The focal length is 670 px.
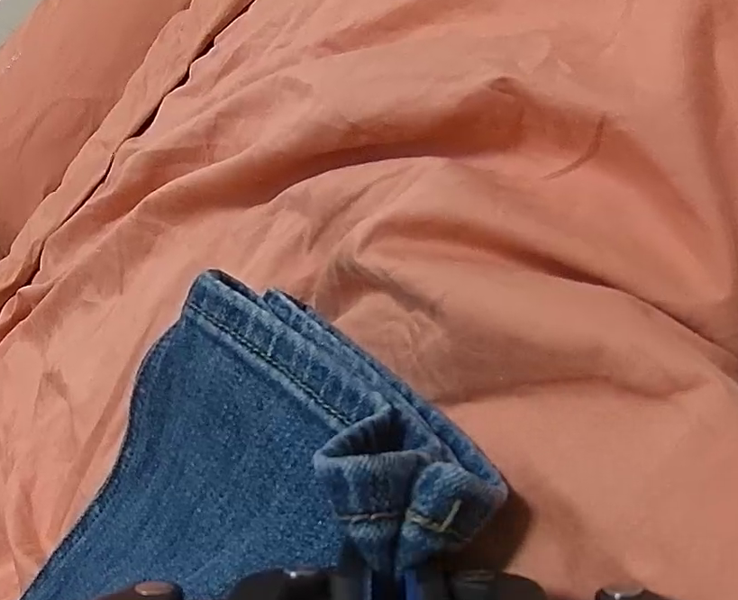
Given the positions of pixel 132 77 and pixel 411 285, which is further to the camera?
pixel 132 77

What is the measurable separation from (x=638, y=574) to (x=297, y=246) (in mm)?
191

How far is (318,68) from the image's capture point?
296 millimetres

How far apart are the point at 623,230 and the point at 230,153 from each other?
25.1 cm

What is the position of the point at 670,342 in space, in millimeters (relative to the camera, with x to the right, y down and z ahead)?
(59, 7, 123)

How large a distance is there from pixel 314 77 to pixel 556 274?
0.582 ft

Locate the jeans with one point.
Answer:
[218, 456]

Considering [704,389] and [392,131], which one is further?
[392,131]

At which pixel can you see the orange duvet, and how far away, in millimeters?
(489,151), 196 millimeters

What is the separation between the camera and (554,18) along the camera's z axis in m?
0.206

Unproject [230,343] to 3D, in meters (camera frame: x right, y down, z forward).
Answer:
(-0.038, 0.012, 0.181)

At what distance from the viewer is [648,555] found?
10.1cm

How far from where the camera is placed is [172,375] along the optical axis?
0.648 feet

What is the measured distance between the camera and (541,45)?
199 millimetres

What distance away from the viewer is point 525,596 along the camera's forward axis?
0.276 ft

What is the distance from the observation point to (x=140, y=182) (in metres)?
0.480

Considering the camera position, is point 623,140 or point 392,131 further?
point 392,131

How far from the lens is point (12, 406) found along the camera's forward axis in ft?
1.747

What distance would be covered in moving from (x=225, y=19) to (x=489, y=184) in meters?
0.699
